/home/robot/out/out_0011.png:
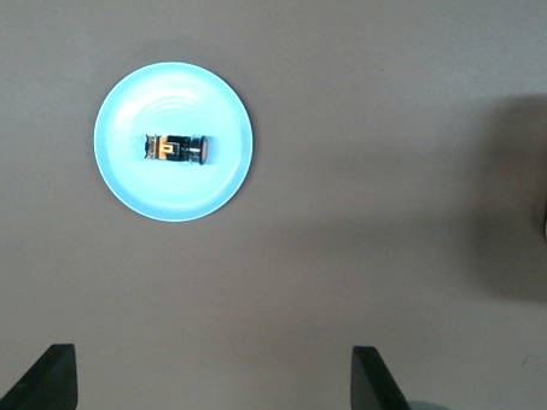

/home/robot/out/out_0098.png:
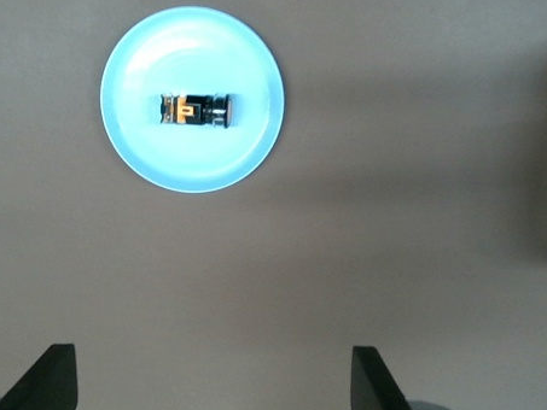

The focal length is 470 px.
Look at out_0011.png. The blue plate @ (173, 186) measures 7 inches across.
